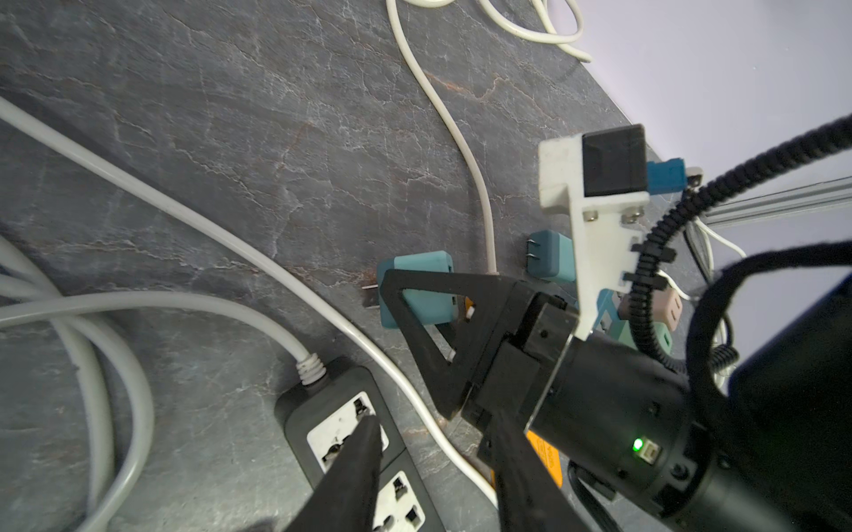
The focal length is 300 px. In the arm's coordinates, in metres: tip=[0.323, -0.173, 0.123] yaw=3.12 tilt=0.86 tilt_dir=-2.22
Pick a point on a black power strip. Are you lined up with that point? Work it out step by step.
Black power strip: at (331, 415)
Where the gripper would land if lowered vertically: (343, 390)
Offset right in the picture ≈ -0.006 m
Offset up in the picture ≈ -0.011 m
Picture right, in the arm's axes = (cos(yaw), sin(yaw)) = (cos(3.12), sin(3.12)) = (-1.000, 0.022)
Picture up, in the arm's axes = (-sin(yaw), cos(yaw)) = (-0.022, -1.000)
Move = offset right × picture right + offset up × picture up = -0.006 × (-1.000, 0.022) + (-0.011) × (-0.022, -1.000) = (0.006, 0.011) m
Goal = tip + move = (0.323, -0.173) + (0.006, 0.011) = (0.329, -0.162) m
Distance to move = √(0.006² + 0.011²) = 0.013 m
Lined up (within 0.02 m)? 0.013 < 0.02, so yes
